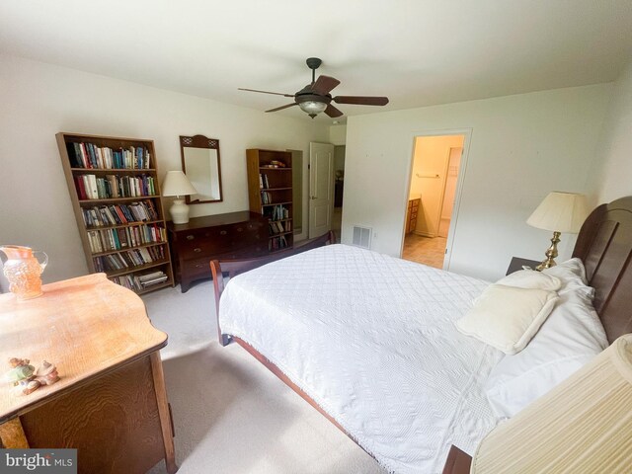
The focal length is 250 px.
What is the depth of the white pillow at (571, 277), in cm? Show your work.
Opposite edges: (570, 259), (591, 301)
Real size: about 25.5 cm
Apparent size = sqrt((591 - 570)^2 + (301 - 259)^2) = 47 px
Depth = focal length * real size / apparent size = 250 * 25.5 / 47 = 135.6 cm
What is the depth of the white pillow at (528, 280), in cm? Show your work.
Opposite edges: (499, 280), (561, 286)
Real size: about 32.3 cm
Apparent size = sqrt((561 - 499)^2 + (286 - 280)^2) = 62 px
Depth = focal length * real size / apparent size = 250 * 32.3 / 62 = 130.2 cm
